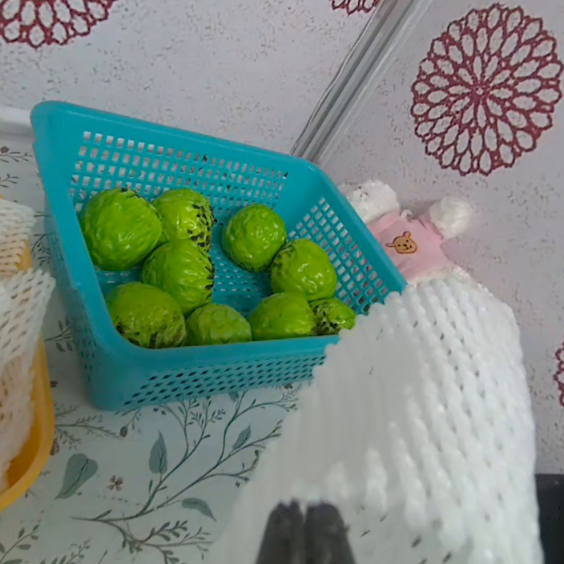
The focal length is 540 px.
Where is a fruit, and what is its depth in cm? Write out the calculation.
Position in the image: (120, 221)
Edge pixels: (109, 189), (134, 265)
Size in pixels = sqrt((134 - 109)**2 + (265 - 189)**2) = 80 px
True size ~ 6.6 cm
Distance = focal length * true size / size in pixels = 540 * 6.6 / 80 = 44.5 cm
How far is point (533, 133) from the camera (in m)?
0.65
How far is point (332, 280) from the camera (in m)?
0.57
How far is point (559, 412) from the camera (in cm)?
61.3
